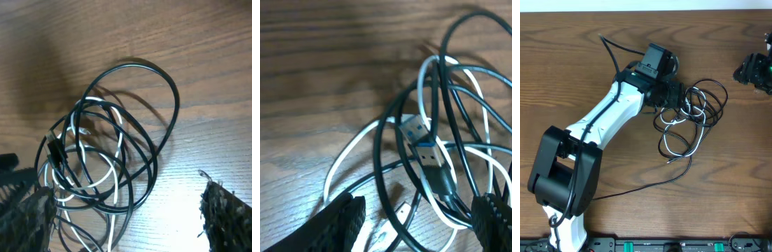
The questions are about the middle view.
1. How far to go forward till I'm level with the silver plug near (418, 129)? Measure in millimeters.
48
